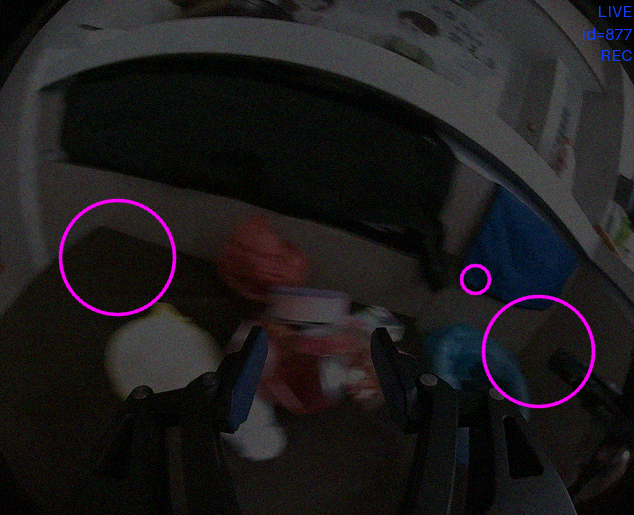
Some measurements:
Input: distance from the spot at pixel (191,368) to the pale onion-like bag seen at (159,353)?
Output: Around 3.5 centimeters, point to point.
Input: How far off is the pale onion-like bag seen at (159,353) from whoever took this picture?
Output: Its depth is about 17.6 centimeters.
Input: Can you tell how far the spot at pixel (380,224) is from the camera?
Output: About 31.1 centimeters from the camera.
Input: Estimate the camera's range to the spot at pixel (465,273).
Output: Around 33.0 centimeters.
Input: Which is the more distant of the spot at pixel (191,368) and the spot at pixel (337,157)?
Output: The spot at pixel (337,157), I'd say.
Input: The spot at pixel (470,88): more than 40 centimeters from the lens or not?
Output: No.
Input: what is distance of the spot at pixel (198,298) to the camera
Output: That's 27.2 centimeters.
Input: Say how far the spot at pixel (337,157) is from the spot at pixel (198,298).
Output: Approximately 23.5 centimeters.
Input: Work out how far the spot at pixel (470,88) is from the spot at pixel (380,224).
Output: Around 22.7 centimeters.
